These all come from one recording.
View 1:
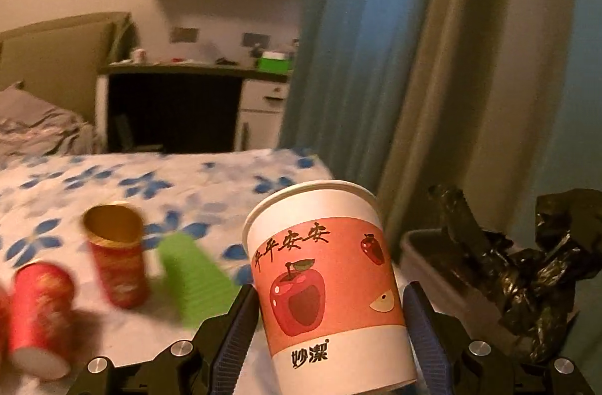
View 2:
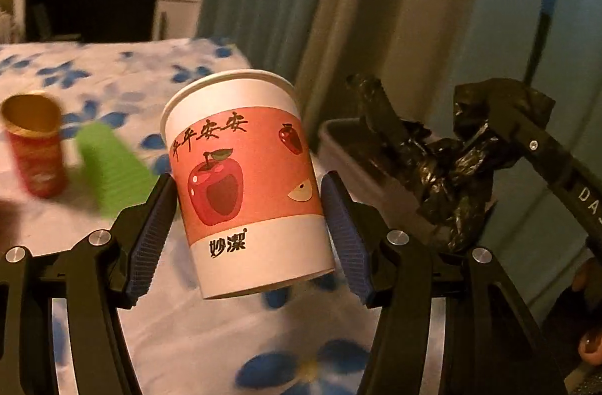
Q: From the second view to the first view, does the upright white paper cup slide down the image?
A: Yes
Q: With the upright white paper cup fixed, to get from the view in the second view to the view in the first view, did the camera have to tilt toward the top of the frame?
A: Yes
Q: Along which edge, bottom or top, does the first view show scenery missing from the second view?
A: Top
